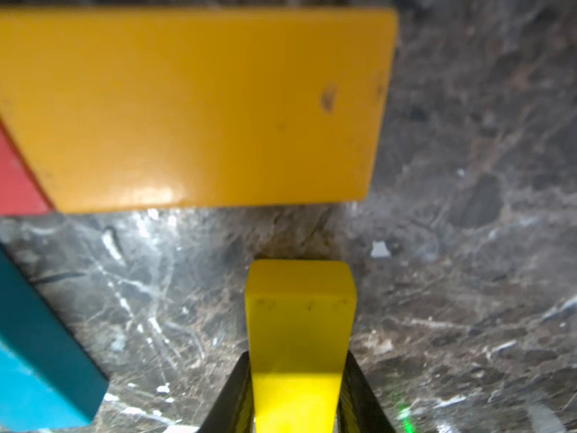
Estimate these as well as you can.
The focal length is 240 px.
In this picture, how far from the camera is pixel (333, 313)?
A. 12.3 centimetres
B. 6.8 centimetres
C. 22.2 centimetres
B
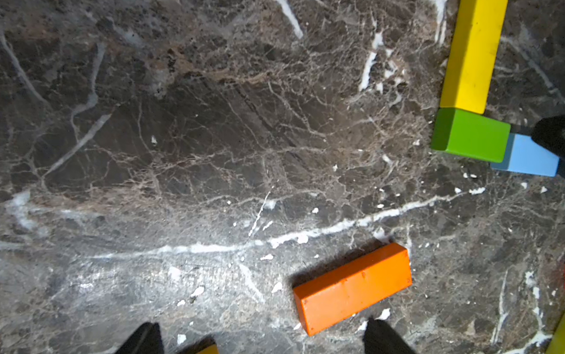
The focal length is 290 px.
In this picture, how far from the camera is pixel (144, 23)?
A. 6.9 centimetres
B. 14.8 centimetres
B
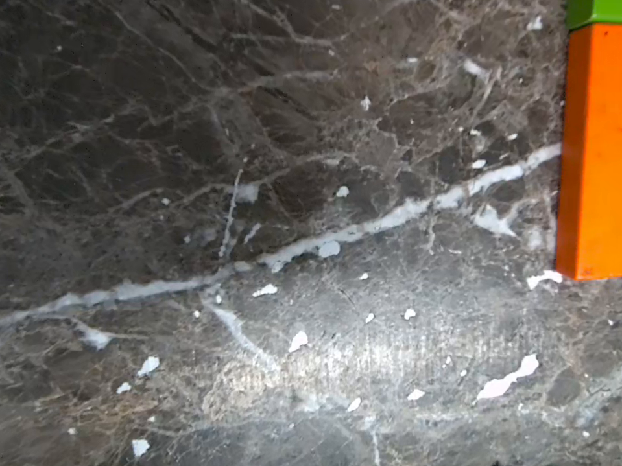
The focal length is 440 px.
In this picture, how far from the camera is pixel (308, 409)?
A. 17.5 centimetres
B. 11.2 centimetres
A
